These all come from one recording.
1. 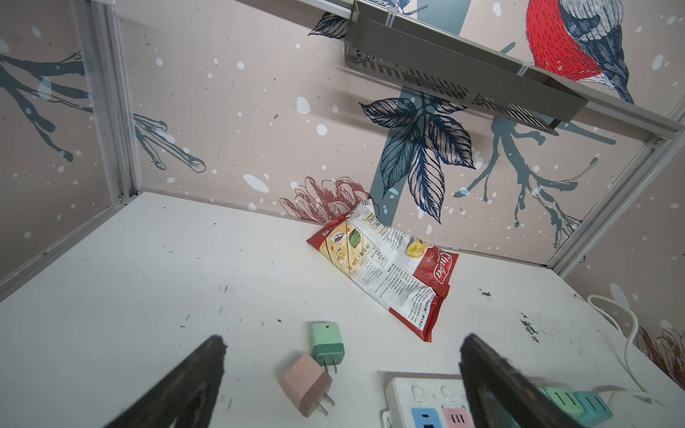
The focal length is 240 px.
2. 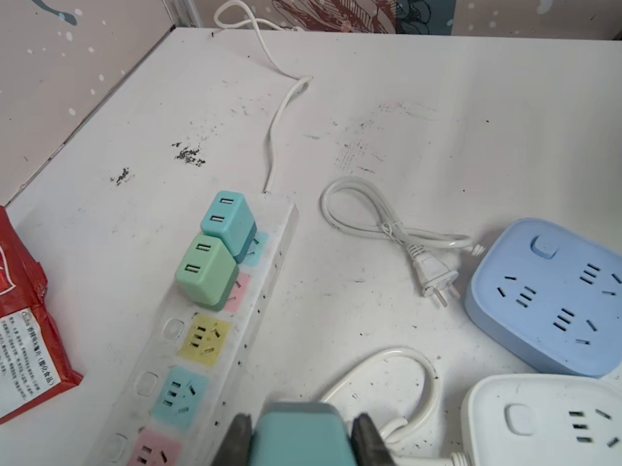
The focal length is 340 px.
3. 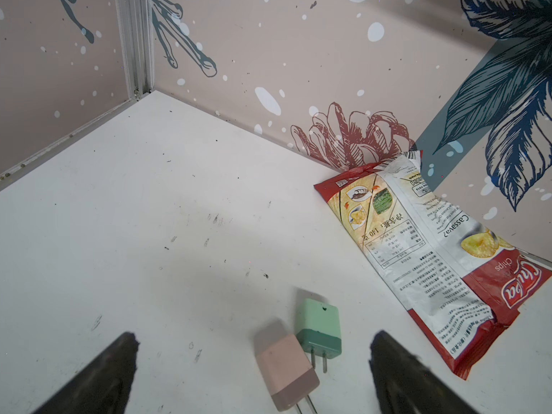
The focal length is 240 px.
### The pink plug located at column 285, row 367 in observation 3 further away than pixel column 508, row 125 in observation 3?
Nope

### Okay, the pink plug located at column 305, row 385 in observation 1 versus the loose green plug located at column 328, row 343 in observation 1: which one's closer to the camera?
The pink plug

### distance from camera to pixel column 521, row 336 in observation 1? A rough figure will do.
468 mm

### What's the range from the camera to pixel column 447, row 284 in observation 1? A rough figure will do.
456 mm

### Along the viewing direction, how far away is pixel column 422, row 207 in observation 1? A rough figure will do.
655 mm

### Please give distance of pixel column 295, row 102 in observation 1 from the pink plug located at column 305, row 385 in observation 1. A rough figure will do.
467 mm

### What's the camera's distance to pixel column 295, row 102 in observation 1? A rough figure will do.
511 mm

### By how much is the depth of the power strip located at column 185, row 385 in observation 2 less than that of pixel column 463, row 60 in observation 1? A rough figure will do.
91 mm

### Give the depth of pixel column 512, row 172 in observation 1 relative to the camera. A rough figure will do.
627 mm

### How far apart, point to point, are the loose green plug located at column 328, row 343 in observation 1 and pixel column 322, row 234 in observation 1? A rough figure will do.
228 mm

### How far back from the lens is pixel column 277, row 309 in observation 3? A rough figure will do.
278 mm

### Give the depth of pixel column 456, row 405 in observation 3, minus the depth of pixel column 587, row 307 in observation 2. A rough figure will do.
-174 mm

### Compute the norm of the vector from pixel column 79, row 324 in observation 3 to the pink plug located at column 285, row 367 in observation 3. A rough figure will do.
192 mm

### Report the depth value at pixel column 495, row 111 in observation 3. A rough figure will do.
414 mm

